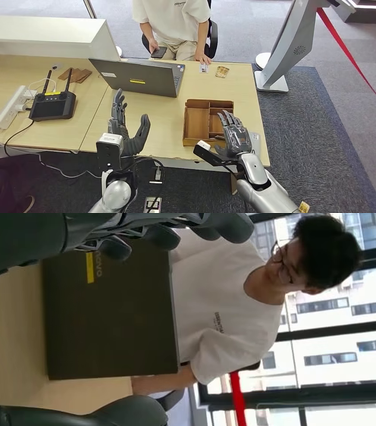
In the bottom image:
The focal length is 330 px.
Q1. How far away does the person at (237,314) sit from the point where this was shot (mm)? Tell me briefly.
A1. The person at (237,314) appears at a camera distance of 973 millimetres.

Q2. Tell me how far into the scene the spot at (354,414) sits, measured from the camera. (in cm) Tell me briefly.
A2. In this image, the depth of the spot at (354,414) is roughly 281.0 centimetres.

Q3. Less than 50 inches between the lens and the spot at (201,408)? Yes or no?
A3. No.

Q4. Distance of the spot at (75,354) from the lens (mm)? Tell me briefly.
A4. The distance from the camera to the spot at (75,354) is 482 millimetres.

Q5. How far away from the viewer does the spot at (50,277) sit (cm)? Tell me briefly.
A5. Seen from the camera, the spot at (50,277) lies at a depth of 51.2 centimetres.

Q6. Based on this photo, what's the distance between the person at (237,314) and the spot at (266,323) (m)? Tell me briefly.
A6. The straight-line distance between the person at (237,314) and the spot at (266,323) is 0.086 metres.

